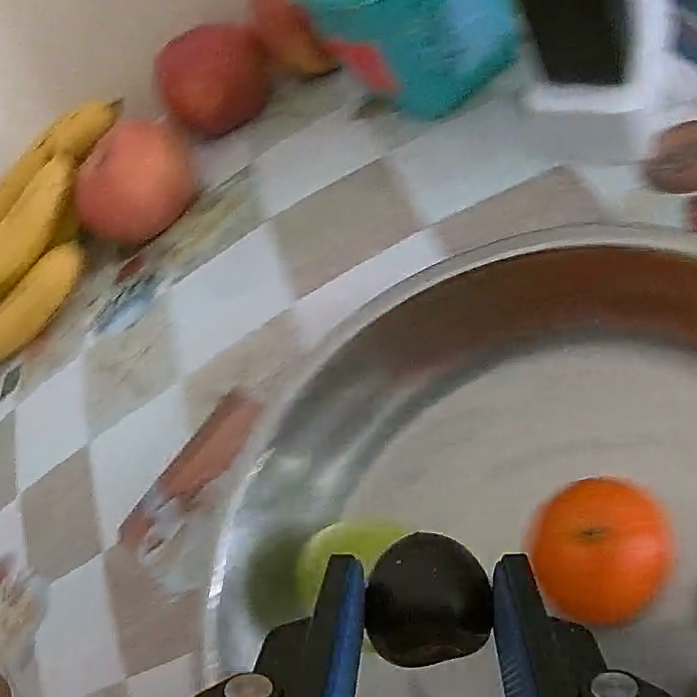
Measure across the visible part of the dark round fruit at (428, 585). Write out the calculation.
Real span: about 2.7 cm
Opposite edges: (428, 533), (428, 664)
Apparent span = 664 - 533 = 131 px
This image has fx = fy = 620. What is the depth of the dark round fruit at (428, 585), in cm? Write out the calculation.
Distance = focal length * real span / apparent span = 620 * 2.7 / 131 = 12.8 cm
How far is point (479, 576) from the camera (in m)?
0.123
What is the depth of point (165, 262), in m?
0.315
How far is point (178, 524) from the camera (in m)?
0.244
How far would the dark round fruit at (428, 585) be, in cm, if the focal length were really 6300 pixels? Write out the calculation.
Distance = focal length * real span / apparent span = 6300 * 2.7 / 131 = 129.8 cm
